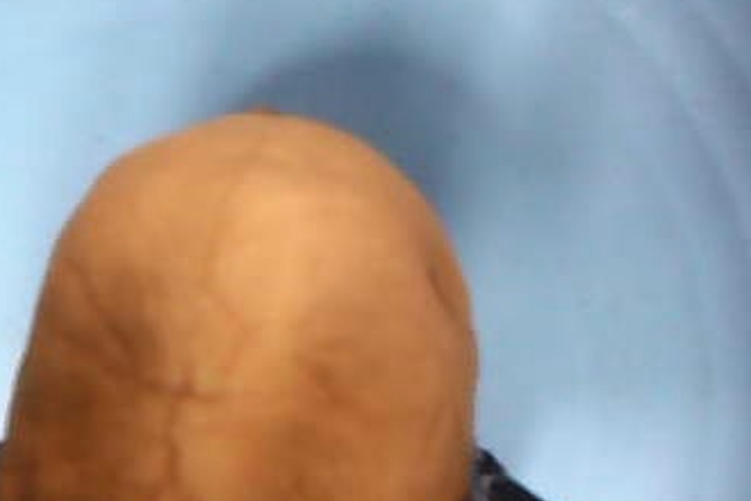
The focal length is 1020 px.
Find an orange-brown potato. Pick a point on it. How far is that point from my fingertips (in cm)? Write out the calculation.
Where the fingertips would meet: at (224, 470), depth ≈ 13.4 cm
Orange-brown potato: at (235, 474), depth ≈ 9.2 cm
Ahead = object depth − fingertip depth = 9.2 − 13.4 = -4.2 cm
Right of the fingertips ≈ 0.1 cm
Down from the fingertips ≈ -0.8 cm
Total distance = √(ahead² + right² + down²) = √((-4.2)² + 0.1² + (-0.8)²) = 4.3 cm
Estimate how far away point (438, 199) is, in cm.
14.5
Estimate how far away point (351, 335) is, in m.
0.096
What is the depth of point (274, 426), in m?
0.093
